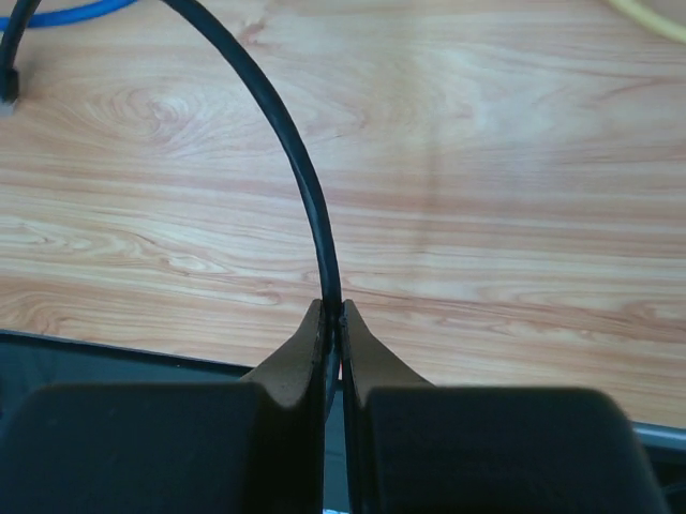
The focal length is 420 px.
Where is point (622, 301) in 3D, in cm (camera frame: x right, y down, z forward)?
(15.1, 2.5, 21.8)

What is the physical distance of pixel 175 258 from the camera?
10.26 inches

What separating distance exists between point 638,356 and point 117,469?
0.27m

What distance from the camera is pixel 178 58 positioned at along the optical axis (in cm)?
21.1

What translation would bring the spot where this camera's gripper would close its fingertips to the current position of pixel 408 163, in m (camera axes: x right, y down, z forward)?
(0.037, -0.067, 0.061)

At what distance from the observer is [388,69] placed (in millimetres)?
195

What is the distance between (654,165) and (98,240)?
313 millimetres

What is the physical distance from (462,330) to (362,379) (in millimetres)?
179

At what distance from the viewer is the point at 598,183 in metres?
0.20

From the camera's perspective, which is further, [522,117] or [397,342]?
[397,342]

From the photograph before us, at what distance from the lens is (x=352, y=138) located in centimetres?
21.1

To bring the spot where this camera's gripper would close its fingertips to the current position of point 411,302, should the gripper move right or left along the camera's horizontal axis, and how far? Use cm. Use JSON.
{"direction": "right", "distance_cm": 4.3}

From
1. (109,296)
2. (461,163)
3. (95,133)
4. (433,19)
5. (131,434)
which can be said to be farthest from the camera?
(109,296)

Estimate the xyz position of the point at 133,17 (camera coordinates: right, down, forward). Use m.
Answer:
(-0.103, -0.120, 0.207)

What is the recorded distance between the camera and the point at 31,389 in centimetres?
33.7

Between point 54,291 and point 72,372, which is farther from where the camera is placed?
point 72,372

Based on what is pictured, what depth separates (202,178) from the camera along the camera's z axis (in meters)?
0.23

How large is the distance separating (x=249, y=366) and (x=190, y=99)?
174mm

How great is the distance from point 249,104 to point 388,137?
74 millimetres

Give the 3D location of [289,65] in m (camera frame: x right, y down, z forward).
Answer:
(-0.024, -0.093, 0.202)

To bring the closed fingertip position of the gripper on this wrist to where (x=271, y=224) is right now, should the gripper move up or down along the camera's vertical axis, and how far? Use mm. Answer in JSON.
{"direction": "up", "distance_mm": 38}

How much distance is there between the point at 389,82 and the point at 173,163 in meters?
0.13

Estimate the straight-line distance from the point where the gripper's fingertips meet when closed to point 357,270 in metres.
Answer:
0.09

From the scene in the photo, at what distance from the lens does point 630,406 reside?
0.24m

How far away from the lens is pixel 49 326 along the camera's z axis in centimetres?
30.7

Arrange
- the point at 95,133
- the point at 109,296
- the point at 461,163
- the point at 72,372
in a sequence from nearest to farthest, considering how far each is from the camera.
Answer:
the point at 461,163 < the point at 95,133 < the point at 109,296 < the point at 72,372

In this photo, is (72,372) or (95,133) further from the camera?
(72,372)
